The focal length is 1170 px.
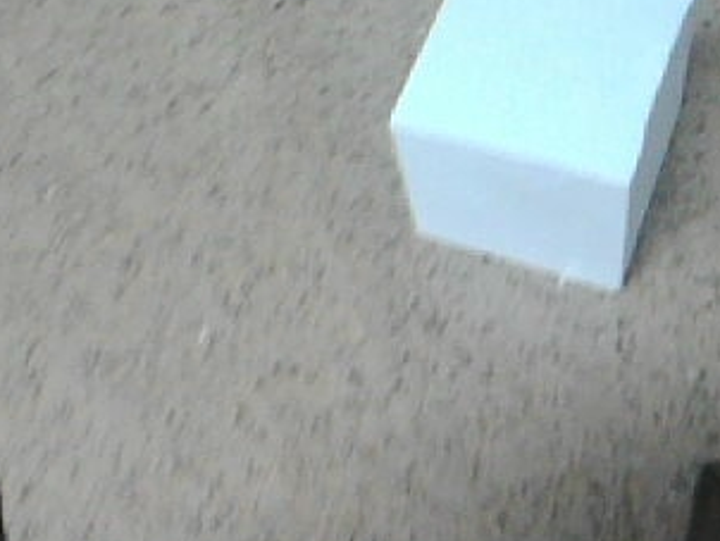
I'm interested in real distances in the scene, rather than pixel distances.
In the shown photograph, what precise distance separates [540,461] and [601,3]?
117 mm

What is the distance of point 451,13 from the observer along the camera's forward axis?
0.970ft

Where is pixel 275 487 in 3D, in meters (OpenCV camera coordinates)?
(-0.023, 0.058, 0.314)

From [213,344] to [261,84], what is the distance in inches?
3.45

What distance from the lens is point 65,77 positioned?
1.257ft

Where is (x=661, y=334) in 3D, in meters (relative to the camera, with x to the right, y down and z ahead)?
(0.080, 0.017, 0.315)

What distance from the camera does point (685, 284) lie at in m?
0.319

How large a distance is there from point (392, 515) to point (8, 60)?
0.662ft

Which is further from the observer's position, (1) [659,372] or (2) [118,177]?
(2) [118,177]

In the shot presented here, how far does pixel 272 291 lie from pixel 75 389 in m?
0.063

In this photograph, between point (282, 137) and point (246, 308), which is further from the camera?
point (282, 137)

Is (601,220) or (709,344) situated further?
(709,344)

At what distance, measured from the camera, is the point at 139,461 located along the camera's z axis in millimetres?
324

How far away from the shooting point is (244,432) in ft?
1.057

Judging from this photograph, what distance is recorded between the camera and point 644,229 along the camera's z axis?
328mm

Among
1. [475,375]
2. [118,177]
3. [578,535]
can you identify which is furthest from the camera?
[118,177]

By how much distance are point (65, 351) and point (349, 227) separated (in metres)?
0.090

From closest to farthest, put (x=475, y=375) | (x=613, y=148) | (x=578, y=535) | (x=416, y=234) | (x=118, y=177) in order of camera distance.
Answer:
1. (x=613, y=148)
2. (x=578, y=535)
3. (x=475, y=375)
4. (x=416, y=234)
5. (x=118, y=177)

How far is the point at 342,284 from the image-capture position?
0.336 metres

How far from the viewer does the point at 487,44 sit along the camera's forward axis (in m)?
0.290

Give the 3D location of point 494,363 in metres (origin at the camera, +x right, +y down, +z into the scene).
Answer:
(0.036, 0.025, 0.319)

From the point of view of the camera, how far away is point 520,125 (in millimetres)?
278
